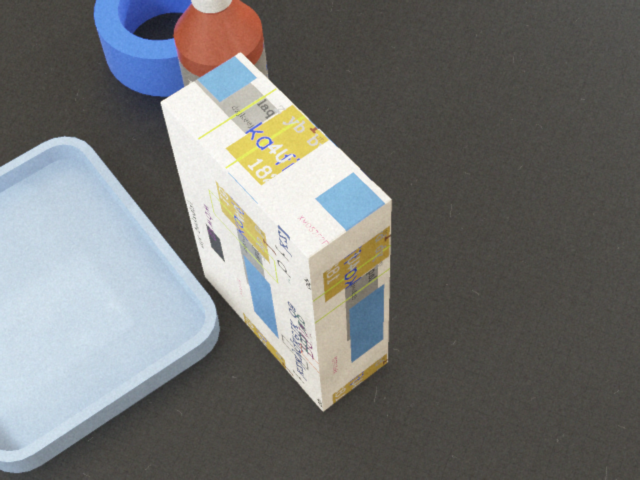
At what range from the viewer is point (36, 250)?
0.89 meters

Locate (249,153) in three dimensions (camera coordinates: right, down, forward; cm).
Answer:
(-4.1, -5.1, 66.5)

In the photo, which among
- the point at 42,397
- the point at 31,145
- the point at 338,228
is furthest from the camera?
the point at 31,145

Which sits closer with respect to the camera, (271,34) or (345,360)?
(345,360)

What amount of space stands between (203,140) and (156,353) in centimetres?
22.3

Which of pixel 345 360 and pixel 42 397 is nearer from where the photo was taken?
pixel 345 360

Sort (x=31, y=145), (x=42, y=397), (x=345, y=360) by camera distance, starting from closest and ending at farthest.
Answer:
(x=345, y=360), (x=42, y=397), (x=31, y=145)

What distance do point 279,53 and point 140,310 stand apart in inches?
10.67

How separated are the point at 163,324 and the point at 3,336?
4.71 inches

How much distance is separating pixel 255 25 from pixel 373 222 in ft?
0.85

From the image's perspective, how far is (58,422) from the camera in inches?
31.86

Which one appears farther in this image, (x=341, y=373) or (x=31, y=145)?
(x=31, y=145)

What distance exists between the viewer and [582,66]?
0.96 metres

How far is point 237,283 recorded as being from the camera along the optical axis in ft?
2.61

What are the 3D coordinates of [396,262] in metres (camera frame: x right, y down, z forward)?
(0.059, 0.017, 0.871)

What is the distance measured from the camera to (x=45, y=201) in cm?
91.0

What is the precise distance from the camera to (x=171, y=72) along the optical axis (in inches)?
37.01

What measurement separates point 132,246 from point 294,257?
27.1cm

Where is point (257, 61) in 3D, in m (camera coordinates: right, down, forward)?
(-0.047, -0.135, 0.857)

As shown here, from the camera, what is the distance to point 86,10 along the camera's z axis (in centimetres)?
102.2

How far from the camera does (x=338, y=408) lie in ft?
2.66

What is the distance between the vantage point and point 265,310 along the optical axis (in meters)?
0.78

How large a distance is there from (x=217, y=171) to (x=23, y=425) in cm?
26.5
